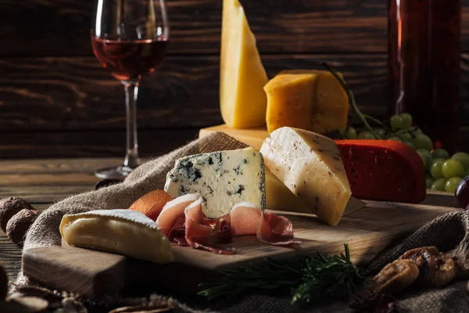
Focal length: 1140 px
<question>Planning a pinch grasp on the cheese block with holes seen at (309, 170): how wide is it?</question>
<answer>6.2 cm.</answer>
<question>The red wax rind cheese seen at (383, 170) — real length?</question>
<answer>10.6 cm.</answer>
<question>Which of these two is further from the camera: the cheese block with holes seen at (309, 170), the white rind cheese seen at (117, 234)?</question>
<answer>The cheese block with holes.</answer>
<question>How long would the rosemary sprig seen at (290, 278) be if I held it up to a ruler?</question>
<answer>13.2 cm.</answer>
